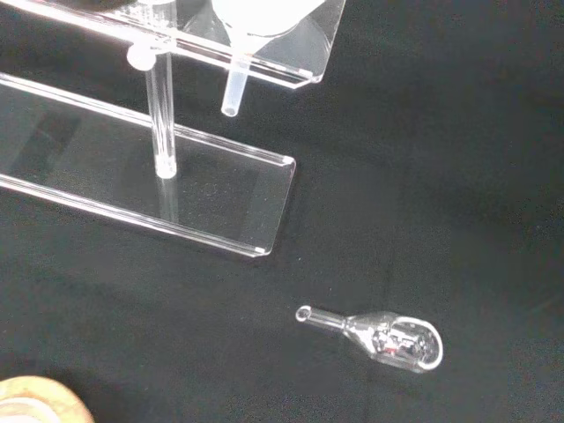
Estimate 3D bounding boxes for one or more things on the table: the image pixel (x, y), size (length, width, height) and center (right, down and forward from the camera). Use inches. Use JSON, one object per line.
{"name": "clear glass flask", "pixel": [413, 345], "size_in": [4.2, 1.3, 0.6], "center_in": [2.5, 3.5, 15.5]}

